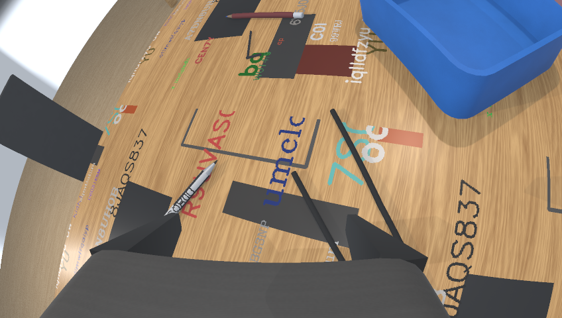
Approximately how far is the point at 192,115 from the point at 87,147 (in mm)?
1691

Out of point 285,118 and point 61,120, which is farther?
point 61,120

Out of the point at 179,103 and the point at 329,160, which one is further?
the point at 179,103

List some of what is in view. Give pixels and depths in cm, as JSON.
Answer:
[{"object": "pen", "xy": [191, 189], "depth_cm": 24.1}, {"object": "bin", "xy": [470, 44], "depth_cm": 20.3}, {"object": "hex key", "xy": [248, 48], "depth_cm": 29.6}]

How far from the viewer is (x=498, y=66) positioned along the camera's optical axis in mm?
133

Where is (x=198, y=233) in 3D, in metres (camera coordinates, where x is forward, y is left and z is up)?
(0.231, 0.075, -0.068)

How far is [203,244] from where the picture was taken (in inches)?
8.86

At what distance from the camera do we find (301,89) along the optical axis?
0.250 metres

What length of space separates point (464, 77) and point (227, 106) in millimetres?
220

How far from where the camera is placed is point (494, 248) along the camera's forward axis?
0.144 metres

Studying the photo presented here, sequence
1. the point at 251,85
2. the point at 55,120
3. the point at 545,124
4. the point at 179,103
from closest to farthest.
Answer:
the point at 545,124 < the point at 251,85 < the point at 179,103 < the point at 55,120

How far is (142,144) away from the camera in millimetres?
304

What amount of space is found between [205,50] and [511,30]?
1.233ft

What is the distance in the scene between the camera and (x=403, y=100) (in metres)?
0.211

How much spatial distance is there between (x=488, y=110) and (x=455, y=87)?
5.7 cm

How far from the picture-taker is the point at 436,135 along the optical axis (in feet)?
0.625

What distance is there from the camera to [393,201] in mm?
185

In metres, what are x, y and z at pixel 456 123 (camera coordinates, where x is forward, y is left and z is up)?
(0.187, -0.144, 0.029)
